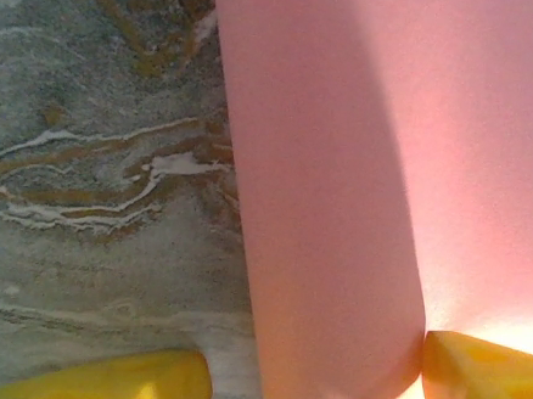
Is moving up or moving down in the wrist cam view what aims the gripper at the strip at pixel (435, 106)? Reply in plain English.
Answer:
In the picture, up.
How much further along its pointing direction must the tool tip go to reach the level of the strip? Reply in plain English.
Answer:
0.010 m ahead.
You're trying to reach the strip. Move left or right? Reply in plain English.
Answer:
The answer is right.
